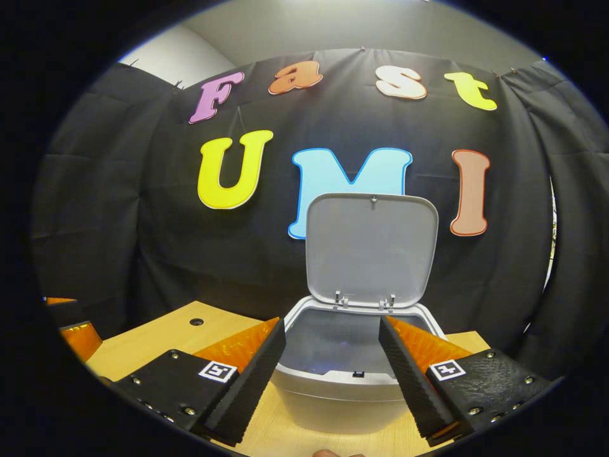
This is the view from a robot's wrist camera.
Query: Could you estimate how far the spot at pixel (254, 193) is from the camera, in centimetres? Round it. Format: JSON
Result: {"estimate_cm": 60}
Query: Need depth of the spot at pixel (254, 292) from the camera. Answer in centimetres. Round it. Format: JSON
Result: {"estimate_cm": 62}
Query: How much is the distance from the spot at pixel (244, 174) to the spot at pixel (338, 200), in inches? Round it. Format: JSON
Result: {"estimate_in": 17}
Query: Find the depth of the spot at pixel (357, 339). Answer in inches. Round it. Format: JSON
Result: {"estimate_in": 11}
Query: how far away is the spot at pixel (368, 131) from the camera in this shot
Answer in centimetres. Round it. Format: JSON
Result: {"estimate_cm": 50}
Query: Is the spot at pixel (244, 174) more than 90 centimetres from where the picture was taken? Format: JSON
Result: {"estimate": false}
